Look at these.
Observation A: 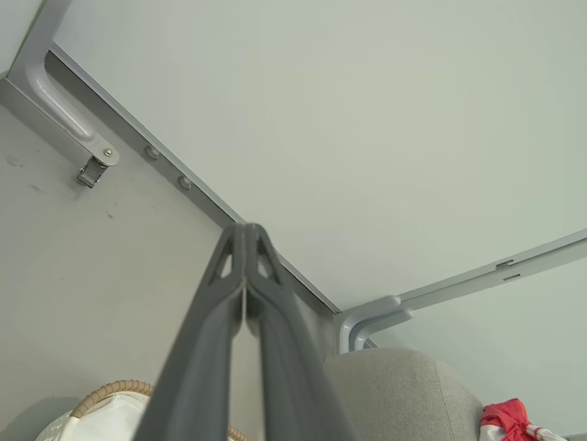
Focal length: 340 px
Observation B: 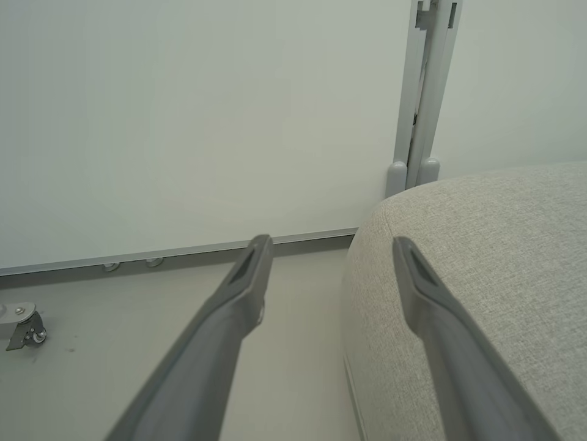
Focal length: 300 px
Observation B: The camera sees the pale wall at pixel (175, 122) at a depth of 0.511 m.
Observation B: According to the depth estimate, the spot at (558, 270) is 0.190 m from the camera.
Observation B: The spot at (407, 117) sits 0.529 m from the camera.
